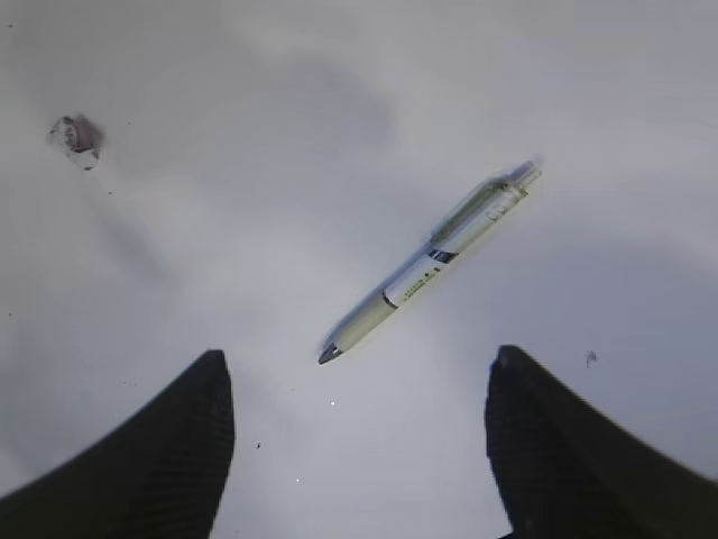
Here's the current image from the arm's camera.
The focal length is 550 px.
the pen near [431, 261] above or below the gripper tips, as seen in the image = above
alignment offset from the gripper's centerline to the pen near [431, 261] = 39 millimetres right, then 43 millimetres down
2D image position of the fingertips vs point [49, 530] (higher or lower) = higher
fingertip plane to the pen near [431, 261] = 138 millimetres
